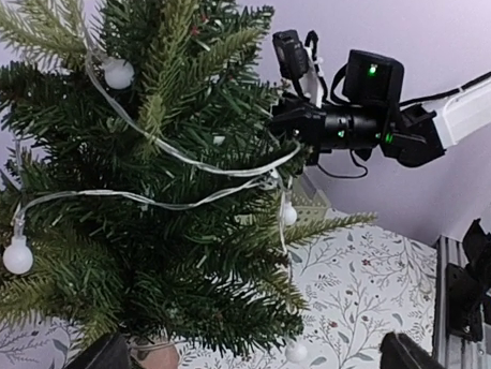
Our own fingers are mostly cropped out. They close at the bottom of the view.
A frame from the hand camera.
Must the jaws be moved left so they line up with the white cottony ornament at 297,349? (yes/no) No
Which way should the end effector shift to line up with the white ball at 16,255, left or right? Left.
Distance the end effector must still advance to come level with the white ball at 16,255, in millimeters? About 54 millimeters along the axis.
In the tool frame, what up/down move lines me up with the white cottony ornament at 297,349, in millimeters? The gripper should go 288 millimeters down.
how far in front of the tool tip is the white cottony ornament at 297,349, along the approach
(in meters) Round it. 0.21 meters or so.
